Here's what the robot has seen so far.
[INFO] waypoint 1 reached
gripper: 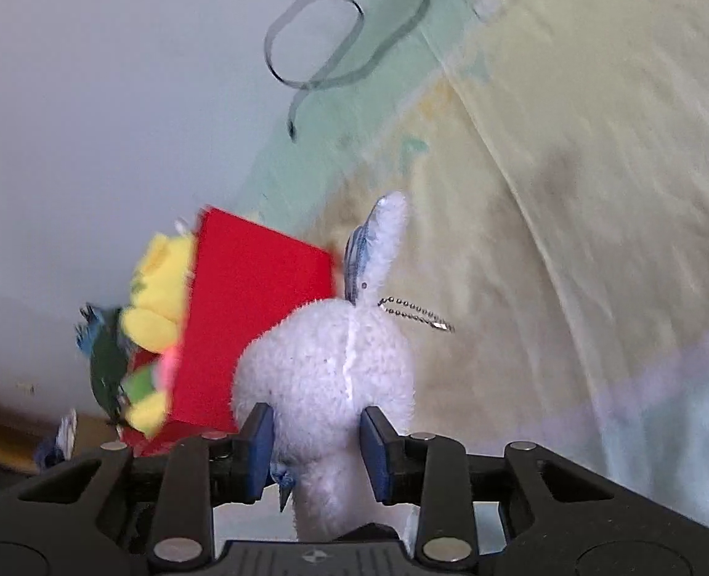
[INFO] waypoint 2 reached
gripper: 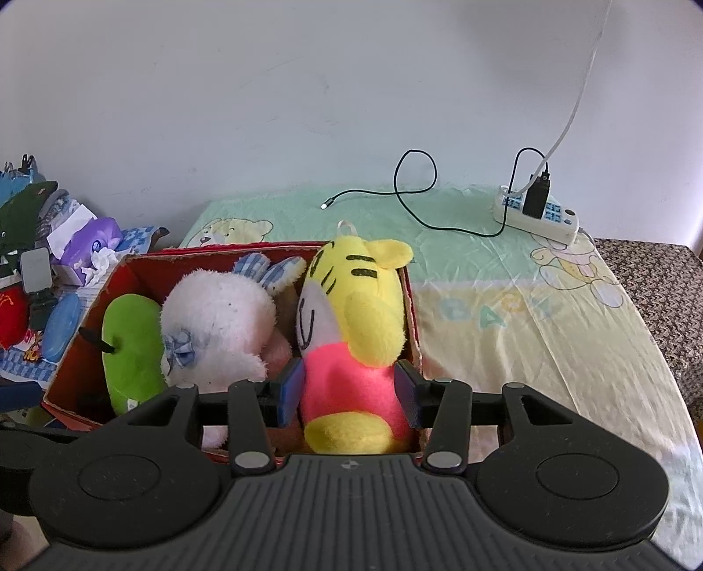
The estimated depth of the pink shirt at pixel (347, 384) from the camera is 19.5 cm.
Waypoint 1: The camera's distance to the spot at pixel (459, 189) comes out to 30.4 cm.
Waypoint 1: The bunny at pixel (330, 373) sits 13.4 cm from the camera.
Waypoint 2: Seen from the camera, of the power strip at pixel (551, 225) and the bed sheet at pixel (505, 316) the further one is the power strip.
